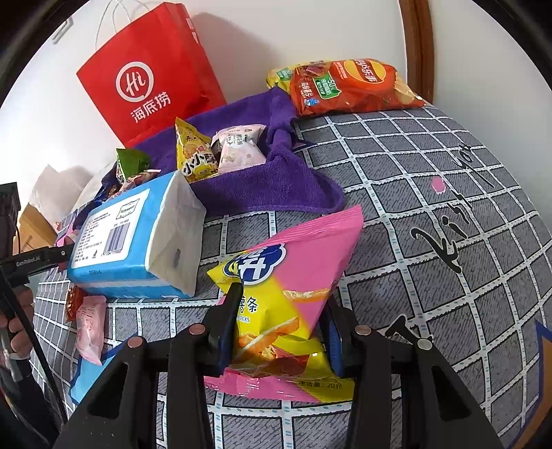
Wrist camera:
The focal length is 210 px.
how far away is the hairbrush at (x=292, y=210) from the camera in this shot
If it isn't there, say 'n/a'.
n/a
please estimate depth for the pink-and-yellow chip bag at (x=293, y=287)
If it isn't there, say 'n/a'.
8.1 cm
